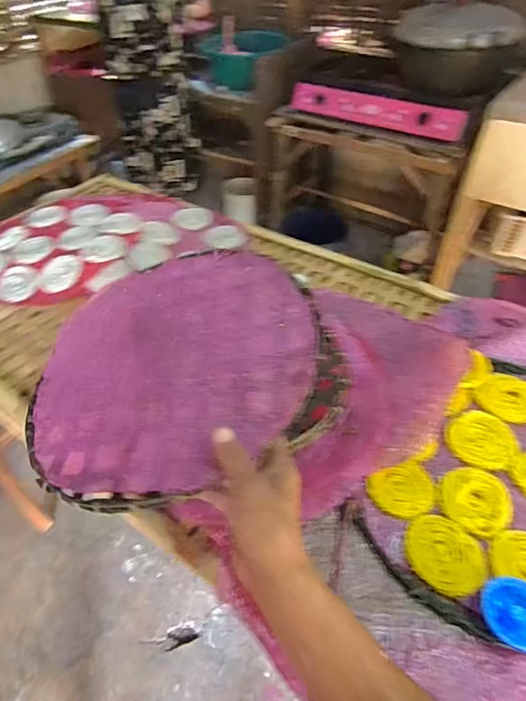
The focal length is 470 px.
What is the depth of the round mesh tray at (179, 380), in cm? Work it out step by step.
Opposite edges: (28, 460), (322, 315)
Actual span ~ 37.7 cm
Apparent span = sqrt((322 - 28)**2 + (460 - 315)**2) = 328 px
Depth = focal length * actual span / apparent span = 470 * 37.7 / 328 = 54.0 cm
